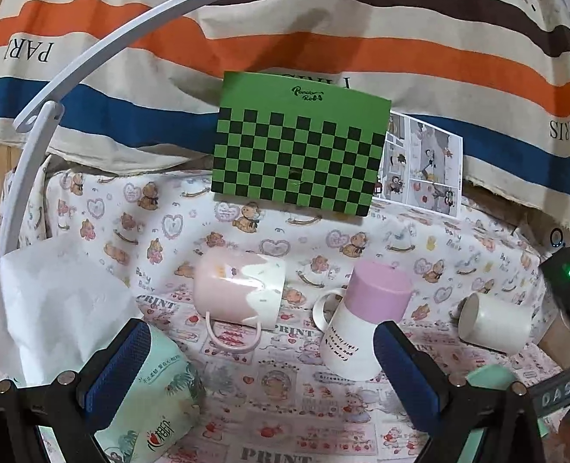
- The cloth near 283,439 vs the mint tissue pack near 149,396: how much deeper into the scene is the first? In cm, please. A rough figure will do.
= 3
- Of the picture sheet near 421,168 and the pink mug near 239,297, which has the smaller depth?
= pink mug
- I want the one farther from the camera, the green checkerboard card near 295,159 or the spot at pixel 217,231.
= spot at pixel 217,231
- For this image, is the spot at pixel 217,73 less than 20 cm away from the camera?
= No.
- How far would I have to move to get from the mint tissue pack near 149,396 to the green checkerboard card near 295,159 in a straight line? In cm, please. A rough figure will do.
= 24
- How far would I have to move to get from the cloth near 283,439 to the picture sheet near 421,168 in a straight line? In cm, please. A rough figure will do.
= 42
